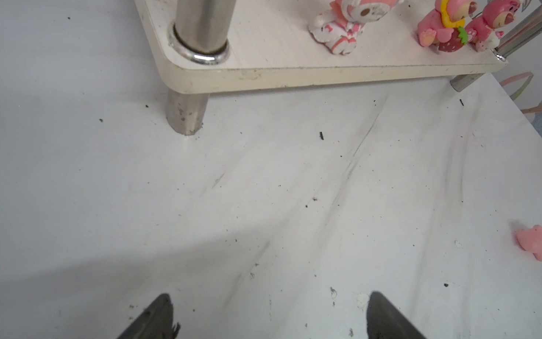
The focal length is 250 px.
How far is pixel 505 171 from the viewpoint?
1.172ft

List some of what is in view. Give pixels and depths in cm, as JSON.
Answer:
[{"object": "sunflower-faced toy", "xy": [450, 9], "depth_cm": 22.9}, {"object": "dark pink bear", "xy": [495, 17], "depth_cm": 29.8}, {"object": "white-pink toy", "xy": [361, 2], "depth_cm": 14.0}]

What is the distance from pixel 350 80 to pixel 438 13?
134 mm

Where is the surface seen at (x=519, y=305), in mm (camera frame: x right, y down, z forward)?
(241, 123, 241)

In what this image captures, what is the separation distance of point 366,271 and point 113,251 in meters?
0.167

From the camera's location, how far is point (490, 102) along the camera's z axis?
1.507ft

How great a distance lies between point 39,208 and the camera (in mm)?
124

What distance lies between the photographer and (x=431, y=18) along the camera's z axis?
241 mm

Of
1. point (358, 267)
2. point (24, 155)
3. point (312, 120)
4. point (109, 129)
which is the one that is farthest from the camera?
point (312, 120)

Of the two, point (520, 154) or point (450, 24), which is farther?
point (520, 154)

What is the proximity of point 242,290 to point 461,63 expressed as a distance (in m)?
0.324

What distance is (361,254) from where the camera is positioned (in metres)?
0.192

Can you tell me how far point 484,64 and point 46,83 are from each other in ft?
1.498

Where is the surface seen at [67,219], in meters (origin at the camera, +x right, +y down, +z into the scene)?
(-0.104, 0.024, 0.127)

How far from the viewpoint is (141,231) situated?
0.453 ft

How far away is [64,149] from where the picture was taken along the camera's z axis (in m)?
0.140

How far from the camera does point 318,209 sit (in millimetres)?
193

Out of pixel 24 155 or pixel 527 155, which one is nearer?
pixel 24 155
